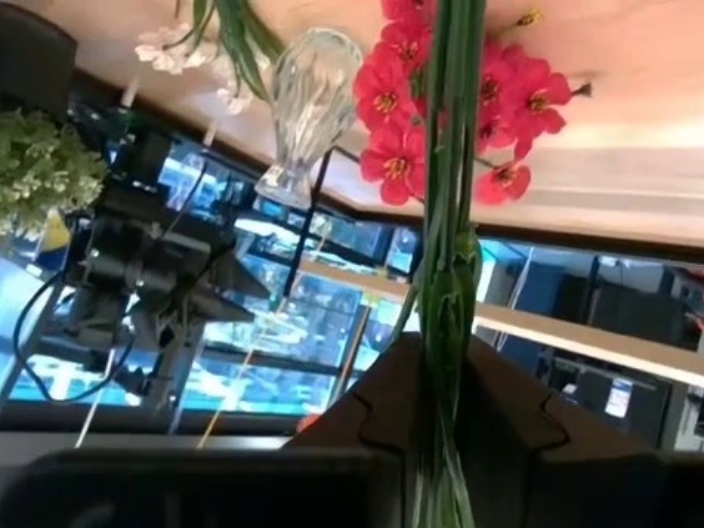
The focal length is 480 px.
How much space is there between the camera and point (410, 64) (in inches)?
9.19

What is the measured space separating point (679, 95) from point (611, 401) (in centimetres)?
319.3

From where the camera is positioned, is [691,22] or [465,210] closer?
[465,210]

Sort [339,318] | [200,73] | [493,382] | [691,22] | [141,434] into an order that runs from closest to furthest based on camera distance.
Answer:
[493,382] → [691,22] → [200,73] → [141,434] → [339,318]

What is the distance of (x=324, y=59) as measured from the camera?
319 mm

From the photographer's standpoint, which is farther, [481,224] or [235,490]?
[481,224]

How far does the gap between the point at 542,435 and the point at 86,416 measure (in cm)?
372.1

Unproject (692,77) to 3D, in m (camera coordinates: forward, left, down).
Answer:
(0.239, -0.181, -0.099)

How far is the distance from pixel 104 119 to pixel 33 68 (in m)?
0.15

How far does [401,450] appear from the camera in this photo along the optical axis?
0.192ft

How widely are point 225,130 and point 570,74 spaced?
0.48m

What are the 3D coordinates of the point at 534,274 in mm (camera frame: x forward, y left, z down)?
(4287, -1688, 96)

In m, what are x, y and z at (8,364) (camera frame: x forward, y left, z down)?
(0.972, 0.659, 0.194)

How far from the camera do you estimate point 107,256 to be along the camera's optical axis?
579 millimetres

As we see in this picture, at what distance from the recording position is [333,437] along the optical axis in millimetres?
61

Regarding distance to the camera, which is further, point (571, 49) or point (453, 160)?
point (571, 49)

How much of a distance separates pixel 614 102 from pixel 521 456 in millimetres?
292

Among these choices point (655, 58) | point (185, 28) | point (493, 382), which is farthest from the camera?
point (185, 28)

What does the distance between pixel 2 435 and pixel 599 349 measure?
3535 millimetres

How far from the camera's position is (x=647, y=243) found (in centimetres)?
52.6

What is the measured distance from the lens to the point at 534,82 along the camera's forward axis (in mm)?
234

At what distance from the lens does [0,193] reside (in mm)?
418

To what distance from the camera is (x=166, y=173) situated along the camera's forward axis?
0.68 meters
